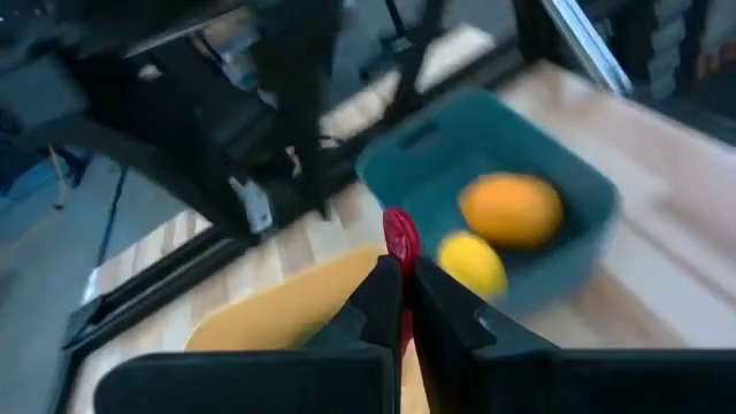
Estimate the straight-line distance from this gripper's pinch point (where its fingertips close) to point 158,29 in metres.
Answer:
0.107

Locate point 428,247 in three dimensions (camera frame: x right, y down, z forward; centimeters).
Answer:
(5.5, 3.5, 35.9)

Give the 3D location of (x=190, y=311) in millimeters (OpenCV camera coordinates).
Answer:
(-228, 126, 465)

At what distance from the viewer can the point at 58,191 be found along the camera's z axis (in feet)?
12.708

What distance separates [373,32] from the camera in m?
2.674

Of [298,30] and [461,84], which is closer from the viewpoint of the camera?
[298,30]

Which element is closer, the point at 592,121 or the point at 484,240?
the point at 484,240

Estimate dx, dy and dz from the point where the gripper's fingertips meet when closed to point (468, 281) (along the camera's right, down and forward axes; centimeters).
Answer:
(6.2, 3.3, 16.7)

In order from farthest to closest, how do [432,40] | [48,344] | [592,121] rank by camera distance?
[48,344]
[432,40]
[592,121]

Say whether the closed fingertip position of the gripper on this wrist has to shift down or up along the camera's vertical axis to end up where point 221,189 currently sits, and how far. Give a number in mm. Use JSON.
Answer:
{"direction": "up", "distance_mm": 28}

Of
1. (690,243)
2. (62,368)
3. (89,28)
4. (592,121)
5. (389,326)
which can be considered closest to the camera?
(389,326)

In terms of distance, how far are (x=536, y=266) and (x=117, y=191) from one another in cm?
367.7

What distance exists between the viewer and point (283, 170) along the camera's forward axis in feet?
1.479

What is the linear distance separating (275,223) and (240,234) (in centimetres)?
32.5

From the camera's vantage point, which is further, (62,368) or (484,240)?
(62,368)

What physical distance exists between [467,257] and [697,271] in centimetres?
15.4

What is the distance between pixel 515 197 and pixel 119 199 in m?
3.503

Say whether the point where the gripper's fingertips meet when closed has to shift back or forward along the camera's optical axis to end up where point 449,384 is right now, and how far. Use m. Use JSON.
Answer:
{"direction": "back", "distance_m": 0.041}

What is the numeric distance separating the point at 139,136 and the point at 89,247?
331.1cm

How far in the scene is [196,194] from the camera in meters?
0.140

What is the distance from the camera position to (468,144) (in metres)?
0.388

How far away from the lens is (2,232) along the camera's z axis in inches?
147.58

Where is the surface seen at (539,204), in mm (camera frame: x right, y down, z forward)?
(127, -5, 280)

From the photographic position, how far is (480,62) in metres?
0.501

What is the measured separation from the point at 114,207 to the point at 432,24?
3373 millimetres

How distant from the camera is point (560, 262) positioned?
0.229 metres

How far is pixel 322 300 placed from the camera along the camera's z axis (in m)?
0.329
